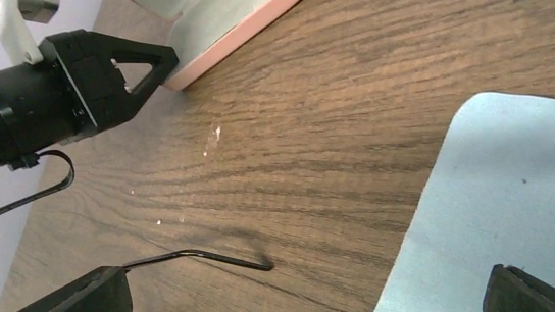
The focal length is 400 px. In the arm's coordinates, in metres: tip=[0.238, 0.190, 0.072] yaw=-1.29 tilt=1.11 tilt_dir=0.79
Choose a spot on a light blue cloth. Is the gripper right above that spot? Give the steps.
Light blue cloth: at (525, 191)
Spot straight below the gripper: (434, 307)
Offset right in the image ~ 0.037 m
Offset up in the image ~ 0.032 m
Image right, in the arm's axes = (cos(yaw), sin(yaw)) = (cos(-1.29), sin(-1.29)) = (0.277, -0.961)
Image up, in the arm's axes = (-sin(yaw), cos(yaw)) = (0.961, 0.277)
Move = offset right * image right + offset up * image up = 0.037 * (0.277, -0.961) + 0.032 * (0.961, 0.277) = (0.041, -0.027) m
New position = tip + move = (0.238, 0.190) + (0.041, -0.027) = (0.279, 0.163) m
Distance to move = sqrt(0.041**2 + (-0.027)**2) = 0.049 m
Lined up (within 0.02 m)? 0.049 >= 0.02, so no
